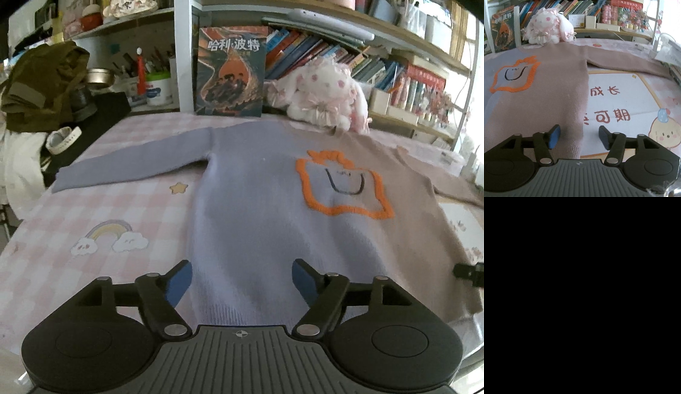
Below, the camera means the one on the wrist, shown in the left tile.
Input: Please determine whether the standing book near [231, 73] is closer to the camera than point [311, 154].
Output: no
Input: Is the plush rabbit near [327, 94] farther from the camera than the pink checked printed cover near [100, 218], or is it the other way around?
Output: the plush rabbit
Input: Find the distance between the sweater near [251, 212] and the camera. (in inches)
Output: approx. 10.0 in
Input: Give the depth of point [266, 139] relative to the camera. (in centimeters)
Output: approx. 37.8 cm
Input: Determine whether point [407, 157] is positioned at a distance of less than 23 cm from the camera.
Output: no
